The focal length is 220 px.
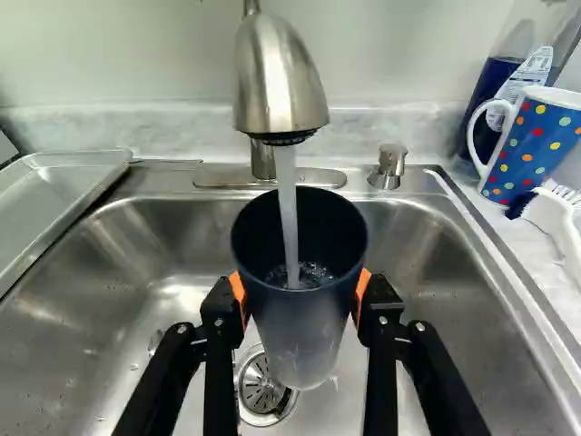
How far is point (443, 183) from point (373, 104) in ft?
0.592

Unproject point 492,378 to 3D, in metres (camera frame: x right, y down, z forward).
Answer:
(0.209, 0.162, 0.228)

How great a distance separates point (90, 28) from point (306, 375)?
545 mm

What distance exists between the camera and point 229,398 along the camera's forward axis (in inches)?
3.46

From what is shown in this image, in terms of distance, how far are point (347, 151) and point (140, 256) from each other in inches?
16.90

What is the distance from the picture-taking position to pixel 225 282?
0.457ft

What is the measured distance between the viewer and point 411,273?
0.377m

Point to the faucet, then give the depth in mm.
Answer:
(279, 82), 101 mm

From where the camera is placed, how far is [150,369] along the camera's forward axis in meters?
0.099

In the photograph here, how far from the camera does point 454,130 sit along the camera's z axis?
1.266 ft

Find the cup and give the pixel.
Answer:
[300,336]

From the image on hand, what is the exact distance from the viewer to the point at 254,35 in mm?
109

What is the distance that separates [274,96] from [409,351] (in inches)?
5.65

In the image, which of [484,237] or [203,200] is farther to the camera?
[203,200]

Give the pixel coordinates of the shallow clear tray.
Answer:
[54,204]

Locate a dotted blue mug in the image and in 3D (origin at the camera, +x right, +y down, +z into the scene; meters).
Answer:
(535, 145), at (0.291, -0.101, 0.257)

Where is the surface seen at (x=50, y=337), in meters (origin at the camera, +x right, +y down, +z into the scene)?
(-0.318, 0.140, 0.268)

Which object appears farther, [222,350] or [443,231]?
[443,231]

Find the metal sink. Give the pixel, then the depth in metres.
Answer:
[453,272], 0.297 metres

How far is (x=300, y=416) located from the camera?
0.326 m

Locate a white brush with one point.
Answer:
[551, 219]

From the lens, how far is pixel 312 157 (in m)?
0.425
